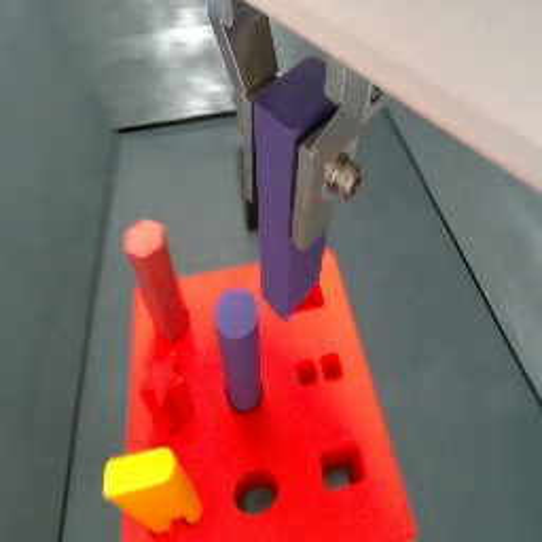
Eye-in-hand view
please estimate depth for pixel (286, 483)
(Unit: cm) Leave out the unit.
27.6
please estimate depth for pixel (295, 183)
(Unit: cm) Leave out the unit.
12.9
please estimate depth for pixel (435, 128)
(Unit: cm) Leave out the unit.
53.2
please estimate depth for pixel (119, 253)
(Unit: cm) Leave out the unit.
46.2
